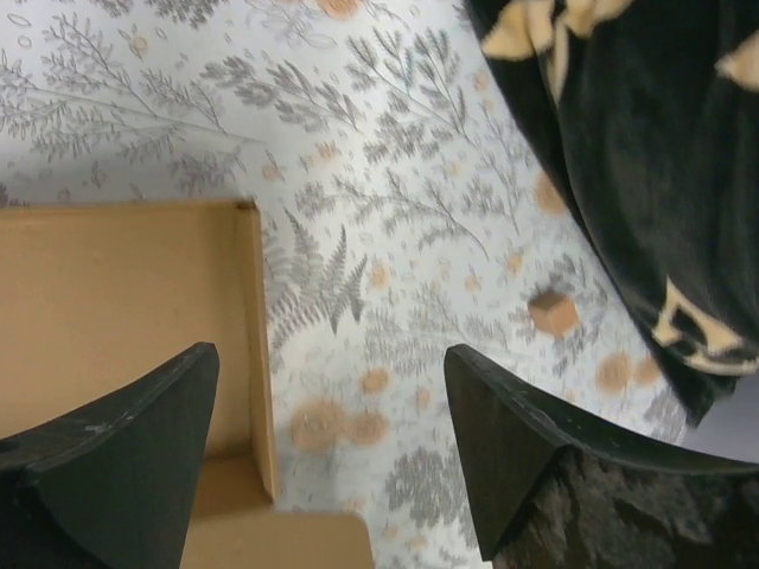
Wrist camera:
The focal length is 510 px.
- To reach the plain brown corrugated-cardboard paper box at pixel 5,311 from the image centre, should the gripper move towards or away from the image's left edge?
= towards
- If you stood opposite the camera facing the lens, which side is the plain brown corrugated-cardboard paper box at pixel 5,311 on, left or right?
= right
